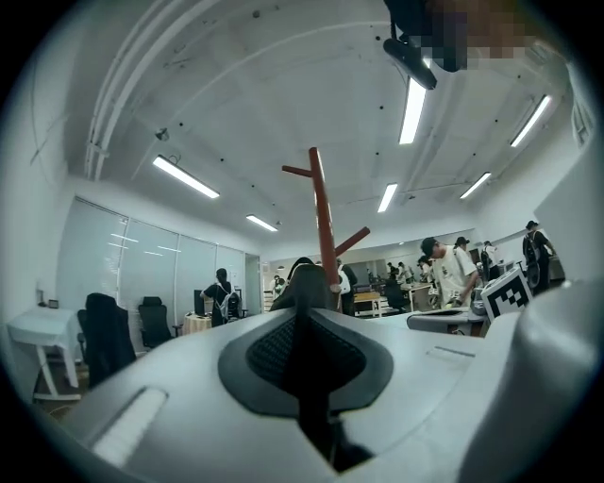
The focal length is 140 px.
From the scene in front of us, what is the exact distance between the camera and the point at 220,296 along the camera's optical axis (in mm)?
2056

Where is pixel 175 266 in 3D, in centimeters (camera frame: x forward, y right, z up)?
(231.2, -258.2, -53.5)

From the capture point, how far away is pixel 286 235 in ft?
17.432

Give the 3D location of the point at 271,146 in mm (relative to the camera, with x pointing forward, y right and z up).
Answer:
(2339, -568, 1744)

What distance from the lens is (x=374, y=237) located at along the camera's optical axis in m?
4.305

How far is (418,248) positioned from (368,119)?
4.190 meters

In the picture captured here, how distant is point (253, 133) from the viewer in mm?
2032

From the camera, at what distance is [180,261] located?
246.0cm

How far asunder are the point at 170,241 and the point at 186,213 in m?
0.757

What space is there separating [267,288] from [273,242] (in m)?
1.745

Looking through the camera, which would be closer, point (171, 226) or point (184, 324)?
point (184, 324)

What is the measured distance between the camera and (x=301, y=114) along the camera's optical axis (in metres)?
1.795

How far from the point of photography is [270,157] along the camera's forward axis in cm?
256.7

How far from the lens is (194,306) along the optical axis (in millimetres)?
2236

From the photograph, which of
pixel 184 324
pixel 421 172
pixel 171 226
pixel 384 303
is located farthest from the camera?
pixel 384 303

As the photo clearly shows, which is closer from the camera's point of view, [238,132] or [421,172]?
[238,132]

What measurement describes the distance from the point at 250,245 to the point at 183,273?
2.480 metres

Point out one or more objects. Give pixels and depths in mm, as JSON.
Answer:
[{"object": "stand", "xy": [325, 218], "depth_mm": 288}]
